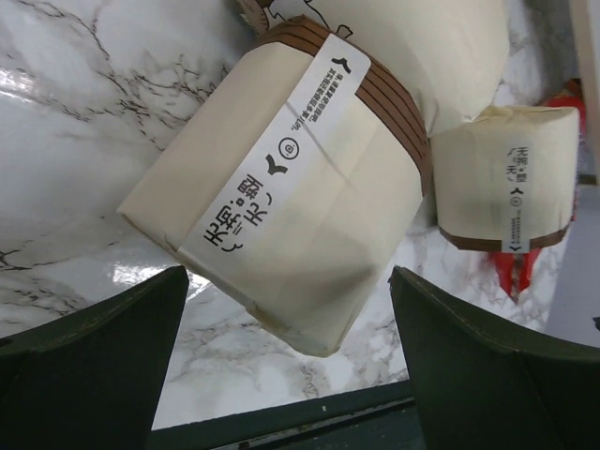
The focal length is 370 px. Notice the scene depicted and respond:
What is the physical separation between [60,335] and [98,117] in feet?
0.424

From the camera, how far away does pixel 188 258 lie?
5.02 inches

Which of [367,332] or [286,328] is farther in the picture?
[367,332]

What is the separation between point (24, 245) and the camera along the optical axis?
0.543 feet

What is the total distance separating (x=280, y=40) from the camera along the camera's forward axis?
0.475 feet

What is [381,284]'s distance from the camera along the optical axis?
1.122 ft

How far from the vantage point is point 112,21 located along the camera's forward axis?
6.74 inches

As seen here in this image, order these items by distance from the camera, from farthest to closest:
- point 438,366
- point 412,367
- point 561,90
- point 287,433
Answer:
1. point 561,90
2. point 287,433
3. point 412,367
4. point 438,366

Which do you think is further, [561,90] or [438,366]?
[561,90]

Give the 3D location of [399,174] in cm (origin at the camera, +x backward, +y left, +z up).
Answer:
(-15.7, -4.2, 2.3)

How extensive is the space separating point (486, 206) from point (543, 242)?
0.183 feet

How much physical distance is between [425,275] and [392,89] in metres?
0.275

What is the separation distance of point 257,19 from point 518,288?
1.412 ft

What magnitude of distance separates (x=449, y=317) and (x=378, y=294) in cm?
25.5

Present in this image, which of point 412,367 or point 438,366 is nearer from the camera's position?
point 438,366

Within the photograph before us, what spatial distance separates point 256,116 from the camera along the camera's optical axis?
13.1cm

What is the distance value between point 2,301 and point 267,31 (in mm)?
171

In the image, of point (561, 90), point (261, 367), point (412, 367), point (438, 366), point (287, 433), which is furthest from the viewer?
point (561, 90)

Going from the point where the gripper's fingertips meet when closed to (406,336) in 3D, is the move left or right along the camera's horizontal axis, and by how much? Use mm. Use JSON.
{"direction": "right", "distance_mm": 43}

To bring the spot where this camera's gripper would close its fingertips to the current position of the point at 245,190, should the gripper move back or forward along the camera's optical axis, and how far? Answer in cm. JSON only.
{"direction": "back", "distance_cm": 2.3}

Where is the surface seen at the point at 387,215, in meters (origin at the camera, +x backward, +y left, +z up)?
(-0.157, -0.036, 0.006)

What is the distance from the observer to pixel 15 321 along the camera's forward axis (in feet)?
0.554

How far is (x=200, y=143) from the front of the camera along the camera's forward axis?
0.444ft

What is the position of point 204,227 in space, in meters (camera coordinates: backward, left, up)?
(-0.124, 0.033, 0.001)

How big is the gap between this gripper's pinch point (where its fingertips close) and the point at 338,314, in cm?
2.7

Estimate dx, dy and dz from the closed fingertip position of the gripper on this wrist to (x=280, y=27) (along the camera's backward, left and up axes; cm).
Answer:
(-0.2, 0.3, 10.3)

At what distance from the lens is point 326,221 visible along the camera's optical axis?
0.454ft
